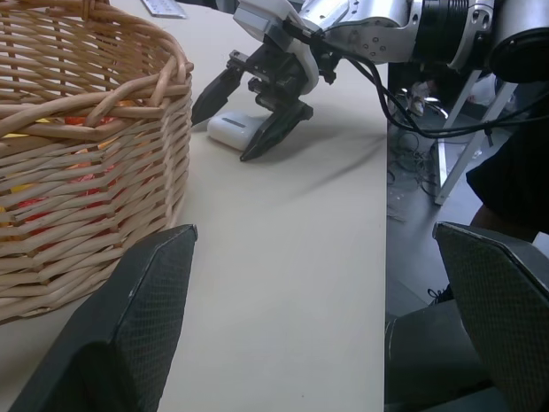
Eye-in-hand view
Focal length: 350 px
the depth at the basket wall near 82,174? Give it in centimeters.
roughly 14.1 centimeters
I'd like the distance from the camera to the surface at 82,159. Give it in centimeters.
roughly 13.7 centimeters
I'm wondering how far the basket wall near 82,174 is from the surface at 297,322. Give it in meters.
roughly 0.131 meters
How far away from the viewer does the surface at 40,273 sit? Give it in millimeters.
roughly 155 millimeters
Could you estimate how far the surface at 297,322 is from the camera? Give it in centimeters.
roughly 19.5 centimeters
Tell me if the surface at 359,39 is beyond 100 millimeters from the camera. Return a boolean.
true
